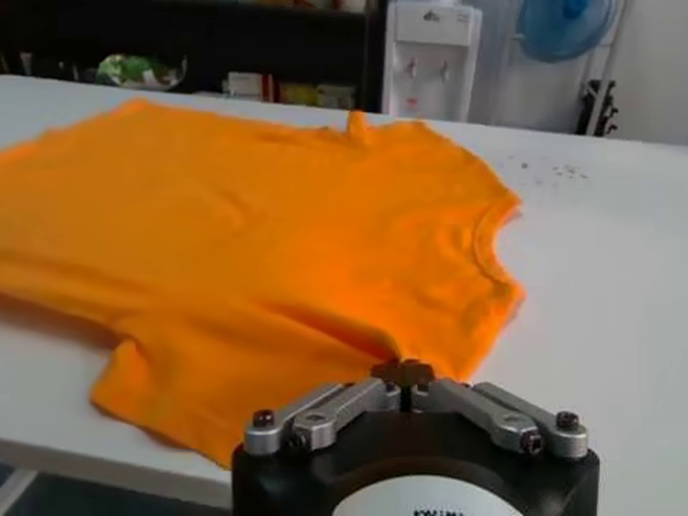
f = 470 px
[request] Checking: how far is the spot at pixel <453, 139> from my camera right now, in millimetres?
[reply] It's about 622 mm away.
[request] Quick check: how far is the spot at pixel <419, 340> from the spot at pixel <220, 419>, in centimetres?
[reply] Looks like 12.6 cm.
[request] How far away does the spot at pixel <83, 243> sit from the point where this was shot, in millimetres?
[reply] 385 mm or so.
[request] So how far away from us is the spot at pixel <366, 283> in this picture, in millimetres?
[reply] About 344 mm.
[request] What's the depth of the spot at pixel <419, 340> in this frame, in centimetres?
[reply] Estimated at 29.3 cm.
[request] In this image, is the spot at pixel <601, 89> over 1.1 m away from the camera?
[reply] Yes.
